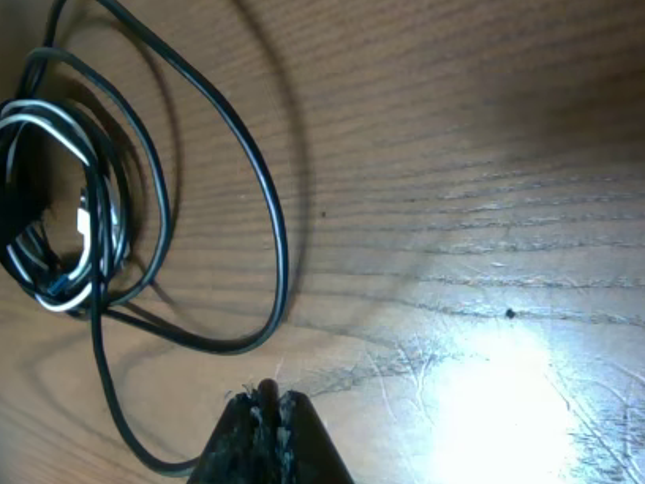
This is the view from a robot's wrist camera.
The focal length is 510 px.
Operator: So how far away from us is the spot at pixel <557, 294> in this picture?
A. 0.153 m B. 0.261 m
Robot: A
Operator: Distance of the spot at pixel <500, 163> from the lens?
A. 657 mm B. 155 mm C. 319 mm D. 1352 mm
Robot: B
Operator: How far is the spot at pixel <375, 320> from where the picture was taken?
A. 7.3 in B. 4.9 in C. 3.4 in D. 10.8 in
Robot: A
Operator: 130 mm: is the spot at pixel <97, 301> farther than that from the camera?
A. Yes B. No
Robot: A
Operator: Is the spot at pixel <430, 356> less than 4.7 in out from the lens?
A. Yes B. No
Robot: B
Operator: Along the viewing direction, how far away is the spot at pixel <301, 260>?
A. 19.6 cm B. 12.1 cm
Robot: A
